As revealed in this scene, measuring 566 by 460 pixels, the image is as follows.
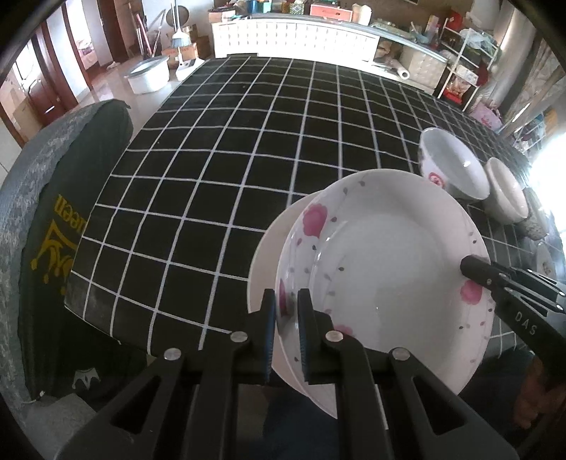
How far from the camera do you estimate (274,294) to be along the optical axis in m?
0.11

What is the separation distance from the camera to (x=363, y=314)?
14.2cm

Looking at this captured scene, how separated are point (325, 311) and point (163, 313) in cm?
14.0

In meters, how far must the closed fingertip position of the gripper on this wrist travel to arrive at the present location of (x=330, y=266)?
0.04

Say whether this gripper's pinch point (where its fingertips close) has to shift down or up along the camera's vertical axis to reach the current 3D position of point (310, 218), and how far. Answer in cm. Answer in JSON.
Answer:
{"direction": "up", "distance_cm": 4.6}

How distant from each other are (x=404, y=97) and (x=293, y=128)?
0.30 m

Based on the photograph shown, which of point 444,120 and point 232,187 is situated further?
point 444,120

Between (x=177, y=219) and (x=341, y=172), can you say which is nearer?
(x=177, y=219)

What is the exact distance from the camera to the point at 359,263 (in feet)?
0.50

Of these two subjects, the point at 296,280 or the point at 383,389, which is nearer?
the point at 383,389

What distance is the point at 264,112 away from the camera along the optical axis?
0.907ft

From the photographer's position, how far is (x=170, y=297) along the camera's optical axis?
0.17 metres

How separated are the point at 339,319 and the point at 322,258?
0.04m

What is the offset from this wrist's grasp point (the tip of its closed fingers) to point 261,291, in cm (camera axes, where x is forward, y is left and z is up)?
(1.6, 1.7, -0.3)

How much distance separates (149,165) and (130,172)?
0.101 ft

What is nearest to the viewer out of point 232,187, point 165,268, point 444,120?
point 165,268

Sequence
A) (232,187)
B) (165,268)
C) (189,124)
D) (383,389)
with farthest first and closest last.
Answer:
(189,124) → (232,187) → (165,268) → (383,389)

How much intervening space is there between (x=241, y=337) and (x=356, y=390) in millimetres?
46

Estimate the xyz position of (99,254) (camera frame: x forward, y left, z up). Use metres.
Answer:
(0.179, 0.213, -0.020)

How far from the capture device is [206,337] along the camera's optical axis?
15.9cm

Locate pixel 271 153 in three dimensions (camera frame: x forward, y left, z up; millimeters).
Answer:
(242, 18, 98)

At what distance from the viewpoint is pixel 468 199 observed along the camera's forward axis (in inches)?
6.95

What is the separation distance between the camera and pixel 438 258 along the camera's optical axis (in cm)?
15.6

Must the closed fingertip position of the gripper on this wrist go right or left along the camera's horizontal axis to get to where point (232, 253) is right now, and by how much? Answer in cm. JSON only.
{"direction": "left", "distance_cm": 4.8}

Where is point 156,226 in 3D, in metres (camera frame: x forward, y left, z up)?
(0.197, 0.136, 0.010)

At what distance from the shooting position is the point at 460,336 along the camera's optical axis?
12.5 cm

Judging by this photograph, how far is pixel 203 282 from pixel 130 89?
6.591 feet
